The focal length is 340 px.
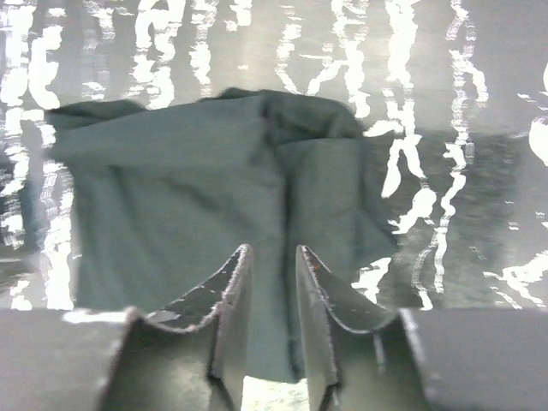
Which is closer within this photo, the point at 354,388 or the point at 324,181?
the point at 354,388

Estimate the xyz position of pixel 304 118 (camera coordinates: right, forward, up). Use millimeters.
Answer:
(22, 272, 74)

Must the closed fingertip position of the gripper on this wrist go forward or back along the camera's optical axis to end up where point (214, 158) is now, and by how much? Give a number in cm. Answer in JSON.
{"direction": "forward", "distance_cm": 7.6}

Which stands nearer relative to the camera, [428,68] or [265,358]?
[428,68]

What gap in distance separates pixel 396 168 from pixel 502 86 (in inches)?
3.61

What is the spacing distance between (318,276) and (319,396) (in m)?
0.036

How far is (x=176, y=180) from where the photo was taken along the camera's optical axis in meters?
0.263

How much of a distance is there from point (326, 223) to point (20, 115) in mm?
343

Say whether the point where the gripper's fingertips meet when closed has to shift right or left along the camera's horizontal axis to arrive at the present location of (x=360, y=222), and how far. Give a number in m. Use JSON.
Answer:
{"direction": "right", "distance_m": 0.068}

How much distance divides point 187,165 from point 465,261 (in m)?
0.218

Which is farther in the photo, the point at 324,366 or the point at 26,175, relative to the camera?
the point at 26,175

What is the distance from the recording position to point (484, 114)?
0.242 m

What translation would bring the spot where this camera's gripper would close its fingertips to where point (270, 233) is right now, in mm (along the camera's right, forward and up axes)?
(-4, 102, 1)

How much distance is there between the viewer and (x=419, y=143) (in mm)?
255

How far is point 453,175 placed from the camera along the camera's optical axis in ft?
0.822

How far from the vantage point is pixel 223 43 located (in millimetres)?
289

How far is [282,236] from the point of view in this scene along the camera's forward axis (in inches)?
10.08

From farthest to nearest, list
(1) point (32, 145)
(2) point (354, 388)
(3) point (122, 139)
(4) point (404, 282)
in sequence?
(1) point (32, 145), (4) point (404, 282), (3) point (122, 139), (2) point (354, 388)

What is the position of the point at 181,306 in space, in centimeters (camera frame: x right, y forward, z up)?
(-2.4, 8.3, -2.4)

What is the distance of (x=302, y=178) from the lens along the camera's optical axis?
267 mm

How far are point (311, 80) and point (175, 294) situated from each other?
21.6 centimetres

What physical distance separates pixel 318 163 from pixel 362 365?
22.2 cm

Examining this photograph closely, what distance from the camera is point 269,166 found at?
23.2 cm

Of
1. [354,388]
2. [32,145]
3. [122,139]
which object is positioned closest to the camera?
[354,388]

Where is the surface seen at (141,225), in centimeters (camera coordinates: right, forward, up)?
(-11.5, 28.3, -1.4)

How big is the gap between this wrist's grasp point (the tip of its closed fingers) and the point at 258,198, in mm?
101

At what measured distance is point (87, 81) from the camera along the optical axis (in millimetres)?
328
